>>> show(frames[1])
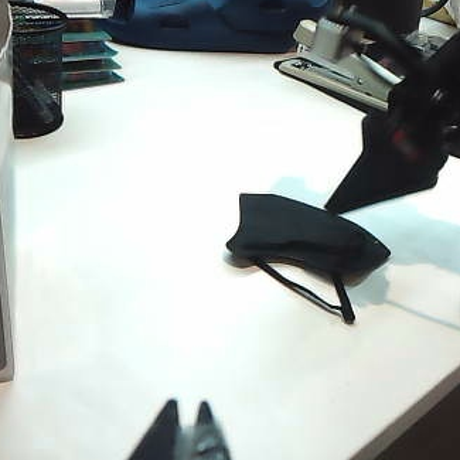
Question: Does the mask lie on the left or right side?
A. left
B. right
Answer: B

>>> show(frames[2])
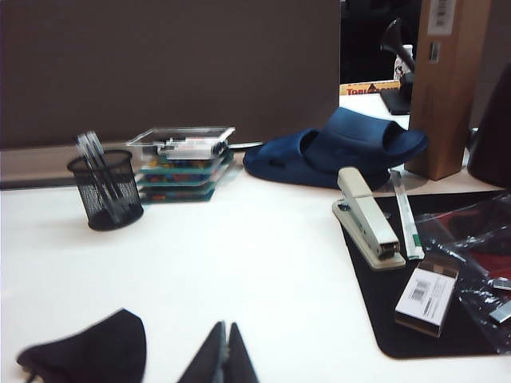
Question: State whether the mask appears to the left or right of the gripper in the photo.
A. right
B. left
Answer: B

